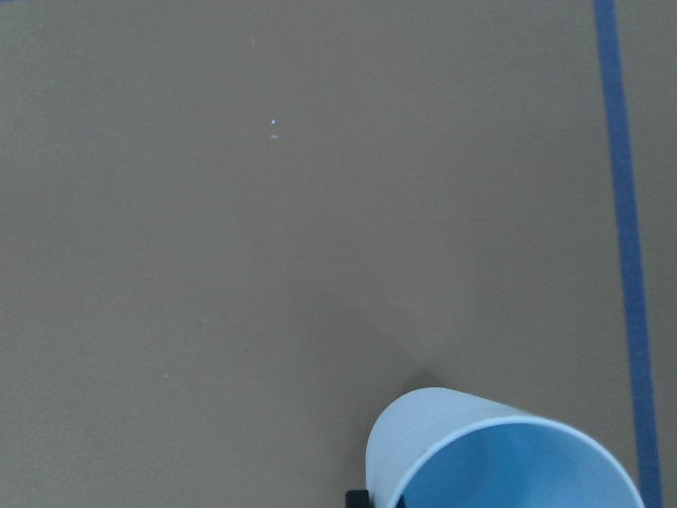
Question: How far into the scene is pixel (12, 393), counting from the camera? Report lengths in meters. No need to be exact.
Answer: Approximately 0.22 m.

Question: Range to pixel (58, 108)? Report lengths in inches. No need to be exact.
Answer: 9 in or so.

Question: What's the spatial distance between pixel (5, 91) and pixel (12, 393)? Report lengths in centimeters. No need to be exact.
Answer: It's about 14 cm.

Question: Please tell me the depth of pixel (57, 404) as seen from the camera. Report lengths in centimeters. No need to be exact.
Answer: Looks like 22 cm.

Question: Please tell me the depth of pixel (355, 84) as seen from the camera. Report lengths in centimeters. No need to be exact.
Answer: I'd estimate 23 cm.

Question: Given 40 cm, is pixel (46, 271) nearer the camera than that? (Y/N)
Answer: Y

